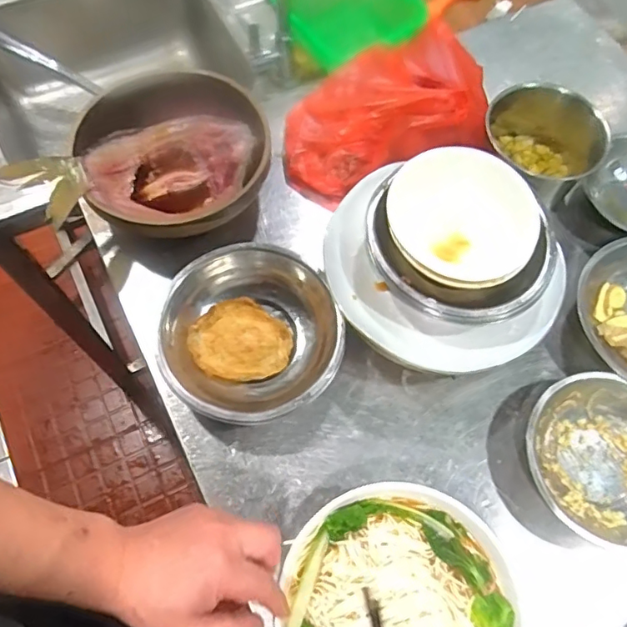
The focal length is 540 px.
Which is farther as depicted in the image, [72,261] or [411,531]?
[72,261]

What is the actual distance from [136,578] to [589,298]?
1.791 ft

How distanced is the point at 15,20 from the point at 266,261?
753 millimetres

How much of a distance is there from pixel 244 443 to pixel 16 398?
1.095 meters

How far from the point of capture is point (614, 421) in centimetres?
55.9

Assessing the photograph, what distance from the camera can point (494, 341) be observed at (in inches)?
21.34

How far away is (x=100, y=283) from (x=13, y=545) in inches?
50.06

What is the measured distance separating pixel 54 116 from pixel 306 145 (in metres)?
0.615

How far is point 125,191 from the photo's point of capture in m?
0.640

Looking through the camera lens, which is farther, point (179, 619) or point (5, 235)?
point (5, 235)

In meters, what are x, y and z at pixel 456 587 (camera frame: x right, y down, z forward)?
(0.120, 0.229, 0.450)

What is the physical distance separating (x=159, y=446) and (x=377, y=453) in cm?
93.7

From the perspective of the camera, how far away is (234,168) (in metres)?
0.636

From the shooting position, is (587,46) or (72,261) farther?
(72,261)

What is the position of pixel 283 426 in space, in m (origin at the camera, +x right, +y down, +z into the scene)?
(-0.031, 0.117, 0.556)

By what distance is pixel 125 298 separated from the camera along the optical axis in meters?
0.628

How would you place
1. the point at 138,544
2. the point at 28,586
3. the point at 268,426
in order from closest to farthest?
the point at 28,586
the point at 138,544
the point at 268,426

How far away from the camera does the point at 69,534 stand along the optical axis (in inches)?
13.93

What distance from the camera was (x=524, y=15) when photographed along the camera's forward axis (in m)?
0.843

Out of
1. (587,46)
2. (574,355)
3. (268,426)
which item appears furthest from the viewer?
(587,46)

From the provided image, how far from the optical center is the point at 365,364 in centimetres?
58.8

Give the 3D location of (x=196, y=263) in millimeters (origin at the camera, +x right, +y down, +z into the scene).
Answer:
(-122, -52, 561)

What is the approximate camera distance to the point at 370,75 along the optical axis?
681 mm
